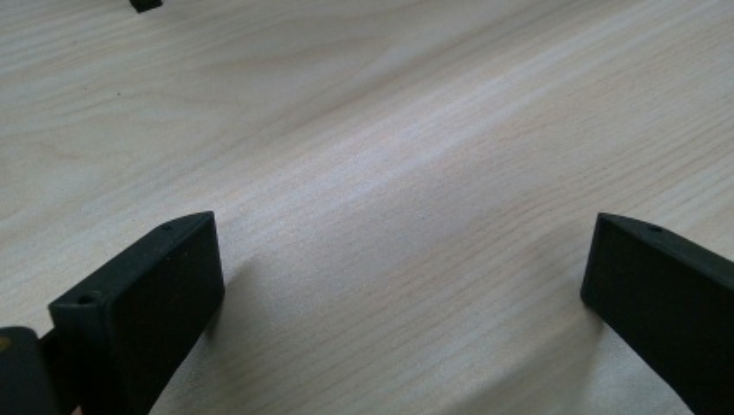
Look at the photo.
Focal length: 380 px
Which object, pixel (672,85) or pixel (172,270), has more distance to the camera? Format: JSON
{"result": "pixel (672,85)"}
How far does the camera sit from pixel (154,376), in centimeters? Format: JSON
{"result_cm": 7.3}
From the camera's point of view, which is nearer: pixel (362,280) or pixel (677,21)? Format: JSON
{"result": "pixel (362,280)"}
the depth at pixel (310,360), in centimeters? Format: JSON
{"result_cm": 12.6}
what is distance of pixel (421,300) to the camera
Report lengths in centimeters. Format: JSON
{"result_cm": 13.5}
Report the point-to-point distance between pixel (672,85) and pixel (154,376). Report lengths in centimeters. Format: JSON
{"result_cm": 23.7}
